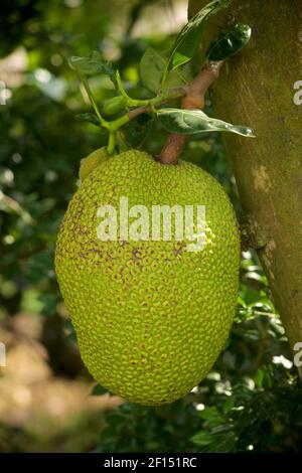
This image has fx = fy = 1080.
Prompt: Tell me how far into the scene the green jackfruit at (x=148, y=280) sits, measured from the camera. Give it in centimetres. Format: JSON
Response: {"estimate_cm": 133.6}

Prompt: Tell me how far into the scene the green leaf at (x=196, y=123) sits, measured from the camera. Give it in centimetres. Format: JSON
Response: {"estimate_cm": 131.5}

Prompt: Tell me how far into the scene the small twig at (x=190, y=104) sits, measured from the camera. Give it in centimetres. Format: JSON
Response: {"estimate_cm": 142.4}

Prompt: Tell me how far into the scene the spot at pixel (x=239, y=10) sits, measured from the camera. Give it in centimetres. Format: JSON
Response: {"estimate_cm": 143.2}

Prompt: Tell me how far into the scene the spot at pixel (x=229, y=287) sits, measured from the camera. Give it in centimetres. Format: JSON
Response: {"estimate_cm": 140.8}

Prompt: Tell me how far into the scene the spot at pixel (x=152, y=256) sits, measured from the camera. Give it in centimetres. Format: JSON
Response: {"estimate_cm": 134.1}

